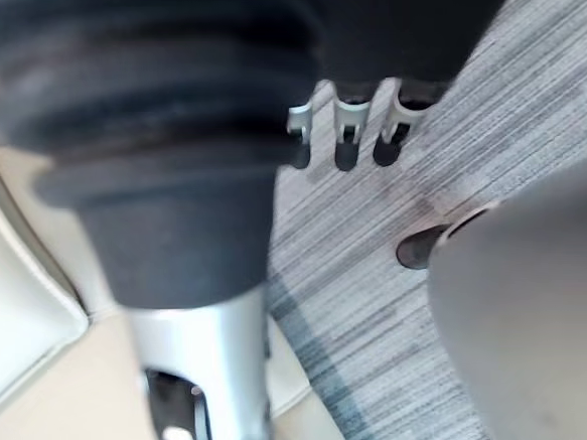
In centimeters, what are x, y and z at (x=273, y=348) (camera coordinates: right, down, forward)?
(-3.1, 20.1, 46.0)

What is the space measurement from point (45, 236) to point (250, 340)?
303 millimetres

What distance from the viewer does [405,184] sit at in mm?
546

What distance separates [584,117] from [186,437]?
25.64 inches

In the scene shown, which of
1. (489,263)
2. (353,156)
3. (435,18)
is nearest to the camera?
(435,18)

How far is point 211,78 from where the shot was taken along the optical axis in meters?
0.050

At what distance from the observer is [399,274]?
0.526 metres

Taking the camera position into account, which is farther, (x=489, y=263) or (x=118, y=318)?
(x=118, y=318)

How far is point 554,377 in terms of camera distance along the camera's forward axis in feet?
0.318

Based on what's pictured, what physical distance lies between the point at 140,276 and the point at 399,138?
0.494 feet

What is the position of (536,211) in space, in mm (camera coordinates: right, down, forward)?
(107, -3, 132)

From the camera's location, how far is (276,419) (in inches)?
14.32

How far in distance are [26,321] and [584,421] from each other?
0.363 m

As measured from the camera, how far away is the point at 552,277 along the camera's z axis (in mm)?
106

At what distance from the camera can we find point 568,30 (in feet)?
1.607

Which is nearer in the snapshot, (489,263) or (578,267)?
(578,267)

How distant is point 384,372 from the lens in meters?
0.513

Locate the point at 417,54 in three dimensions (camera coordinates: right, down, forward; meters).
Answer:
(0.030, -0.040, 0.075)

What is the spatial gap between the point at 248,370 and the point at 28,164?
366 millimetres

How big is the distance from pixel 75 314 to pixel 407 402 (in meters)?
0.501

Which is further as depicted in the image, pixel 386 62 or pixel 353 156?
pixel 353 156

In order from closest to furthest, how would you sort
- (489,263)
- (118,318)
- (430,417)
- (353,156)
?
1. (489,263)
2. (353,156)
3. (118,318)
4. (430,417)

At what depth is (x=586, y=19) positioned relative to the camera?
48.2 cm
